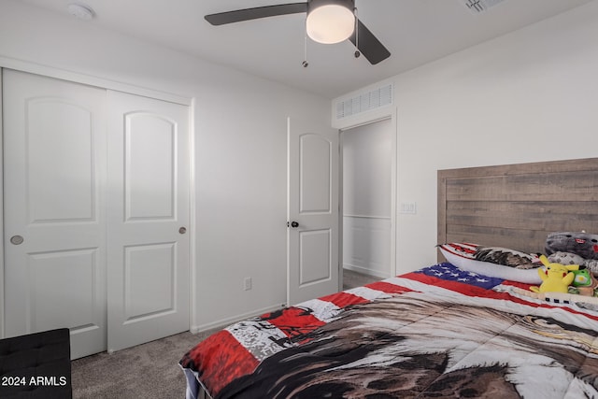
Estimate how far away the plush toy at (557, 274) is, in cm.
148.9
